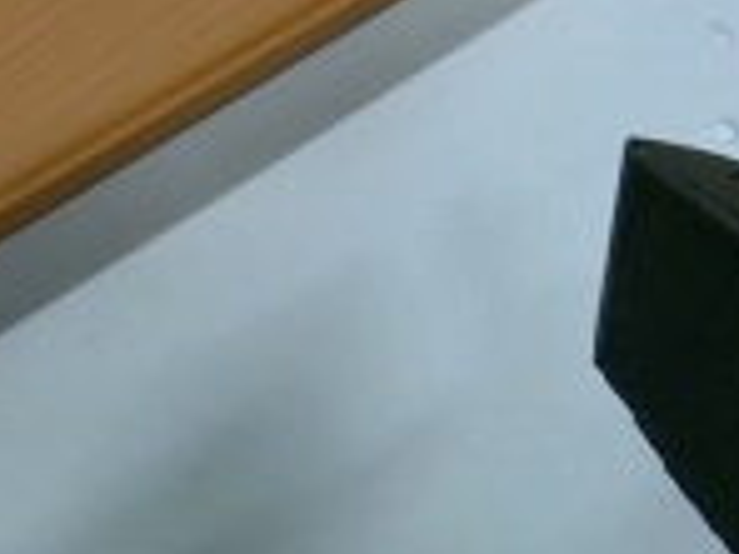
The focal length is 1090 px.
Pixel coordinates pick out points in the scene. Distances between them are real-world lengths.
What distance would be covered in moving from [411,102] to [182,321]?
0.047 m

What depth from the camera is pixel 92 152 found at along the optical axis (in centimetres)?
13.5

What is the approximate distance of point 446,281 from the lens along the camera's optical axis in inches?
6.01

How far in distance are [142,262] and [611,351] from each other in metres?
0.066

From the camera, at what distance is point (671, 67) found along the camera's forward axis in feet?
0.554

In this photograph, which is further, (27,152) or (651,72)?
(651,72)

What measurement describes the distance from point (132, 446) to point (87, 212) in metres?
0.033

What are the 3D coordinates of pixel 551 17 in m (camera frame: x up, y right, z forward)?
(0.039, 0.027, 0.168)

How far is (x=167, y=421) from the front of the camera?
0.141 meters

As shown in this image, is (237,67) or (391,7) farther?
(391,7)

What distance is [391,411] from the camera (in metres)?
0.146

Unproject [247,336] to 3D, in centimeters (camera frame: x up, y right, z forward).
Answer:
(-0.8, -1.7, 14.6)

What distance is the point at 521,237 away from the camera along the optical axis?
157 mm

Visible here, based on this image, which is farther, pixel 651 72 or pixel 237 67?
pixel 651 72

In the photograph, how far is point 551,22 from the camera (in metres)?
0.168

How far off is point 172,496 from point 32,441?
0.019m

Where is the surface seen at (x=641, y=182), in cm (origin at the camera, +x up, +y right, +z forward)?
(0.8, 2.3, 9.9)

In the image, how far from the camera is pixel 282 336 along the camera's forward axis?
0.146 m

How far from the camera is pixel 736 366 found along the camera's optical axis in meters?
0.091
